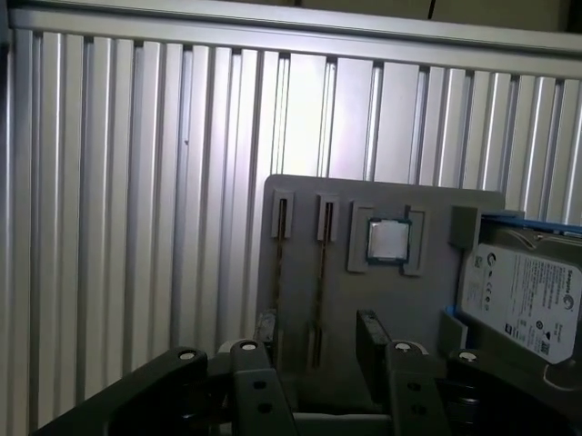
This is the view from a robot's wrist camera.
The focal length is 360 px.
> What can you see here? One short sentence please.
A grey holder with a square chip, two thin upright sticks and a hard drive, on a ribbed metal surface with black gripper fingers in front.
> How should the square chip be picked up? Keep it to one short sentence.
Grip it gently by its edges and avoid touching the contacts underneath.
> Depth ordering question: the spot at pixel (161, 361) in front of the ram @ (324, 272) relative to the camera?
Yep
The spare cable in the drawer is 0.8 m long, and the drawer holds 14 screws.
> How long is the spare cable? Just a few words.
0.8 m long
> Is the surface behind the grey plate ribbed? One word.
Yes
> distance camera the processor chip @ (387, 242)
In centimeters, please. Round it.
29 centimeters
